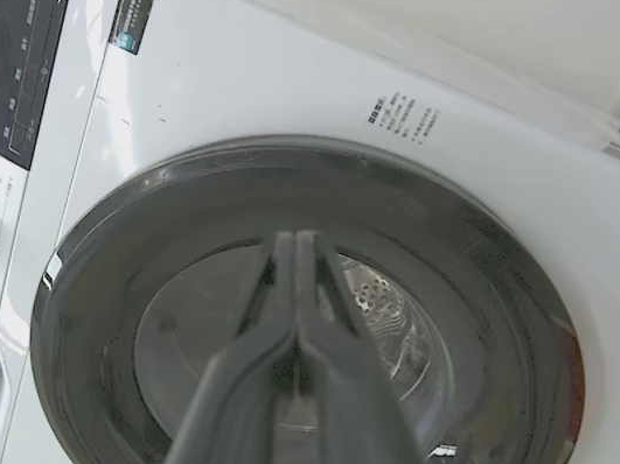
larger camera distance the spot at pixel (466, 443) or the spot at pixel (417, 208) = spot at pixel (466, 443)
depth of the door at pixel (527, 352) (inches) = 19
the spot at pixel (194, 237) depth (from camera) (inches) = 19
